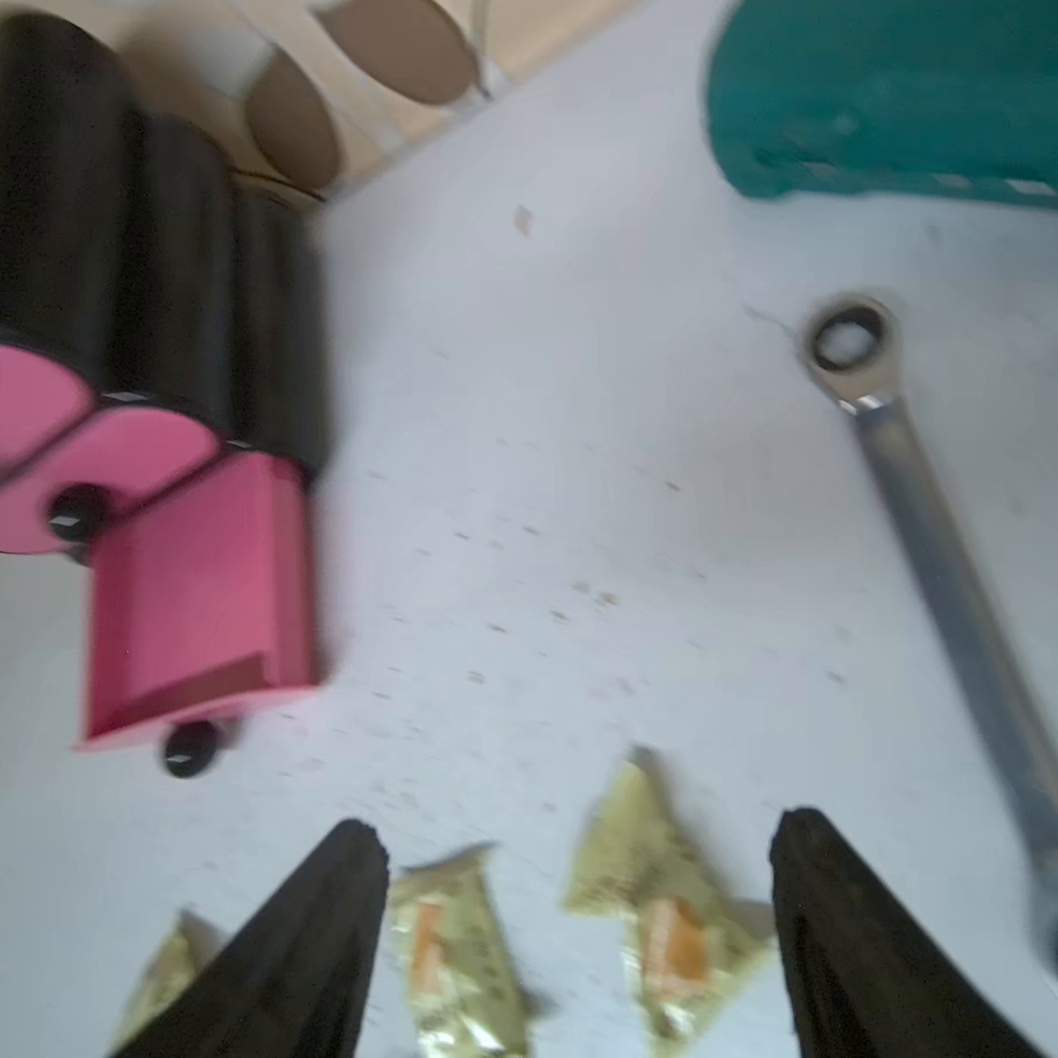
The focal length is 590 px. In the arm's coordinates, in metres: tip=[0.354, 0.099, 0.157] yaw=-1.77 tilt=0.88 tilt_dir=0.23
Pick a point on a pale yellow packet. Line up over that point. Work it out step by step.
Pale yellow packet: pixel (461, 979)
Spot straight below the gripper: (752, 783)
Offset right in the image: about -0.128 m
Offset up in the image: about -0.079 m
Image right, in the arm's axes = (cos(yaw), sin(yaw)) = (cos(-1.77), sin(-1.77)) = (-0.198, -0.980)
Image up, in the arm's axes = (-sin(yaw), cos(yaw)) = (0.980, -0.198)
Move = offset right * image right + offset up * image up = -0.128 * (-0.198, -0.980) + (-0.079) * (0.980, -0.198) = (-0.052, 0.141) m
Target = tip + move = (0.354, 0.099) + (-0.052, 0.141) = (0.302, 0.240) m
Distance to move = sqrt((-0.052)^2 + 0.141^2) = 0.150 m
Lined up to begin with (within 0.02 m)? 0.150 >= 0.02, so no
